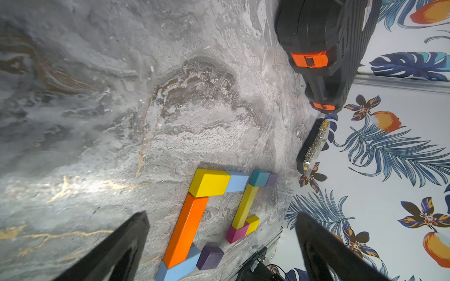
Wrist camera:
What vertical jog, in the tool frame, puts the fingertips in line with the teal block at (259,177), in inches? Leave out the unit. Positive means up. -5.2
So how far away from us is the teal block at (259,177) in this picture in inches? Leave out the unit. 12.6
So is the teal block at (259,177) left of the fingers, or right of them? right
